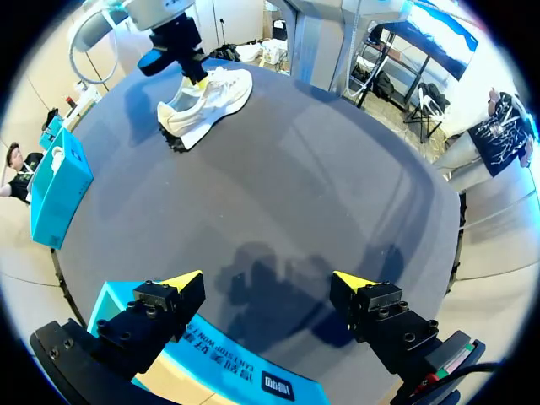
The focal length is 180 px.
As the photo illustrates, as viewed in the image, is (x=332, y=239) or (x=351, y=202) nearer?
(x=332, y=239)

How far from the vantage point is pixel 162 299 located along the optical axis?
0.061 metres

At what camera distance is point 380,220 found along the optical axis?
12.37 inches

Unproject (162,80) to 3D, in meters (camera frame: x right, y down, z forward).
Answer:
(-0.427, -0.509, 0.489)

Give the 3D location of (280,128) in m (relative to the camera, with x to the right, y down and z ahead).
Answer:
(0.028, -0.179, 0.382)

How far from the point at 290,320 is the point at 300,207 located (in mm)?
202

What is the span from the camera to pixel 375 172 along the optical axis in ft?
1.152

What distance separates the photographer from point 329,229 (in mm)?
307

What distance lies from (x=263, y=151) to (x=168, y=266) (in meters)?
0.295

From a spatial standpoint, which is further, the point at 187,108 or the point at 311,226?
the point at 187,108

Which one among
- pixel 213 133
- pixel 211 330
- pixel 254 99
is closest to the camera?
pixel 211 330

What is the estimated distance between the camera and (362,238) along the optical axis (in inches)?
11.92

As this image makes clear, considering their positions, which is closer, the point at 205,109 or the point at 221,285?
the point at 221,285

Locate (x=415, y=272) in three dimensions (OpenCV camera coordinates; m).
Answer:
(0.327, 0.147, 0.275)

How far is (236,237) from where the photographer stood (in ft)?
0.986

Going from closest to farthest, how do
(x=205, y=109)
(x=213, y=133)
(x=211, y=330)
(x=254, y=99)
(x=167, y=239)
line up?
1. (x=211, y=330)
2. (x=167, y=239)
3. (x=205, y=109)
4. (x=213, y=133)
5. (x=254, y=99)

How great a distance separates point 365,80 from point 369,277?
2.466 meters

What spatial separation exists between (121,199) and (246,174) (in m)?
0.315

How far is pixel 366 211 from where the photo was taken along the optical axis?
12.61 inches

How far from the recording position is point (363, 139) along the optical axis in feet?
1.253

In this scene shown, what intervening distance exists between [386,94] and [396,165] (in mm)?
2105

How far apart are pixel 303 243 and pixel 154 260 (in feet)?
0.921

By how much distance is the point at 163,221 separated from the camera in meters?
0.306
